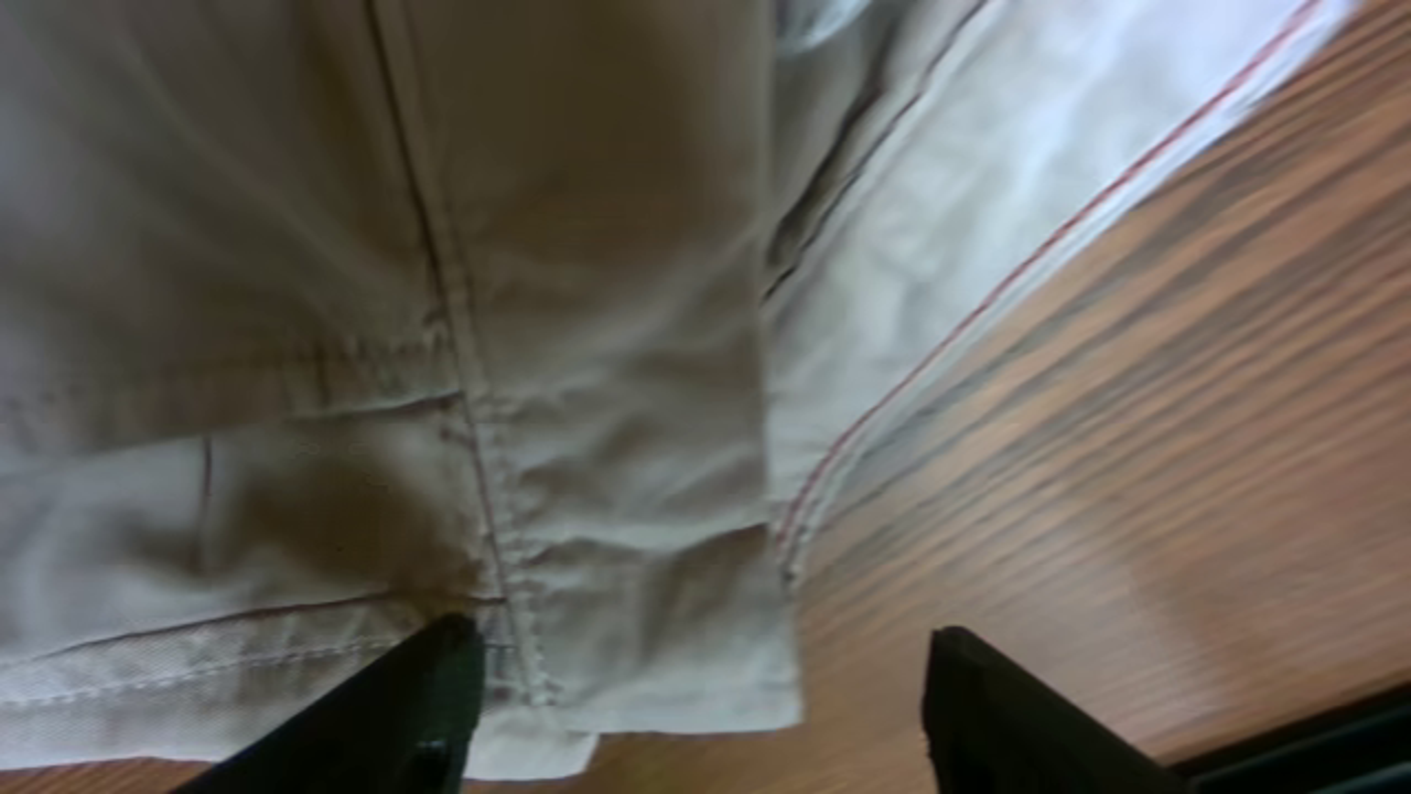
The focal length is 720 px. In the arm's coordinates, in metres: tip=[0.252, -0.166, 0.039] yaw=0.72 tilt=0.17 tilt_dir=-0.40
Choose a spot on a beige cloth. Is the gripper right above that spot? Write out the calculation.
Beige cloth: pixel (413, 384)
Spot straight below the gripper: (698, 610)
Offset right in the picture ~ -0.034 m
Offset up in the picture ~ 0.034 m
Picture right, in the arm's axes = (cos(yaw), sin(yaw)) = (cos(0.72), sin(0.72)) = (0.752, 0.659)
Picture up, in the arm's axes = (-sin(yaw), cos(yaw)) = (-0.659, 0.752)
Move = offset right * picture right + offset up * picture up = -0.034 * (0.752, 0.659) + 0.034 * (-0.659, 0.752) = (-0.048, 0.003) m
New position = tip + move = (0.252, -0.166) + (-0.048, 0.003) = (0.204, -0.163) m
Distance to move = sqrt((-0.048)**2 + 0.003**2) = 0.048 m
Lined up (within 0.02 m)? 0.048 >= 0.02, so no
